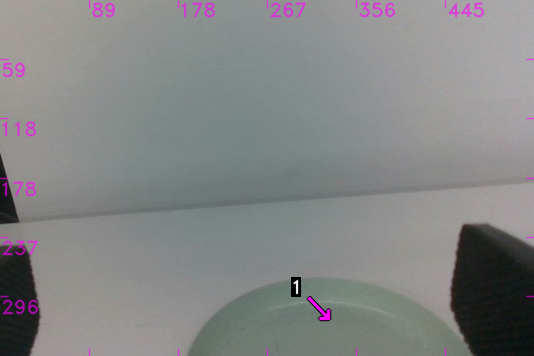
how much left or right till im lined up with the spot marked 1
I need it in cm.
right by 7.6 cm
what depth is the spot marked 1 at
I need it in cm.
around 40.3 cm
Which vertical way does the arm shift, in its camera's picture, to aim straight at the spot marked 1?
down
